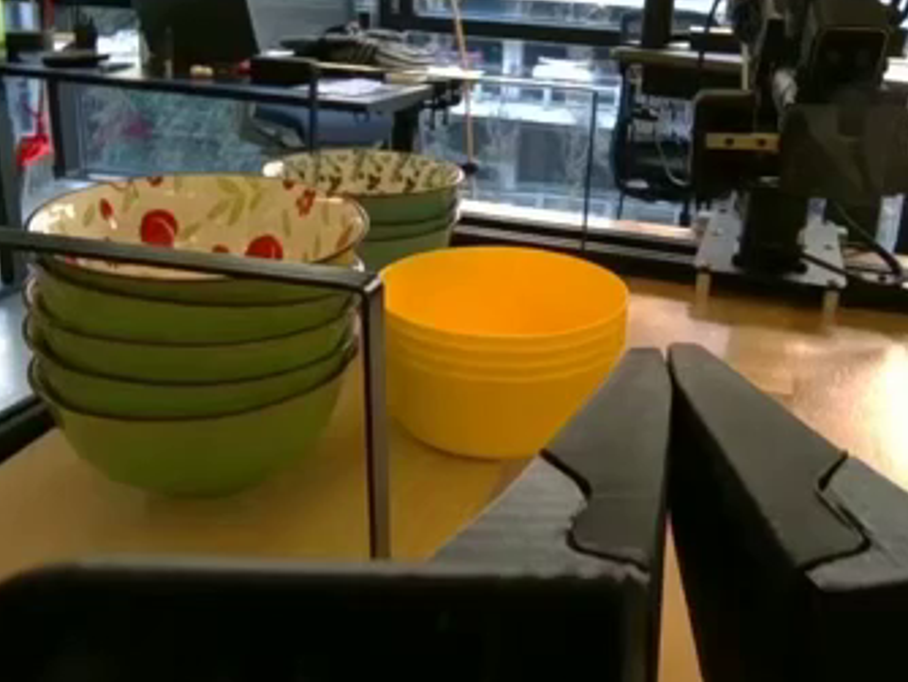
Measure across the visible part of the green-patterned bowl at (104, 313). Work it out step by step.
Real size ≈ 9.6 cm
Opposite edges: (35, 303), (320, 323)
Size in the image = sqrt((320 - 35)^2 + (323 - 303)^2) = 286 px
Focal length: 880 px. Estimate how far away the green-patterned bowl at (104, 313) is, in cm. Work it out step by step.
Depth = focal length * real size / size in the image = 880 * 9.6 / 286 = 29.5 cm
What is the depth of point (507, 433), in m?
0.38
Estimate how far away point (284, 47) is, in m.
2.38
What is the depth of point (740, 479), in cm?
7.1
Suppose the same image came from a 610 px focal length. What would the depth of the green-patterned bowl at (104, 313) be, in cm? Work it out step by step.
Depth = focal length * real size / size in the image = 610 * 9.6 / 286 = 20.5 cm
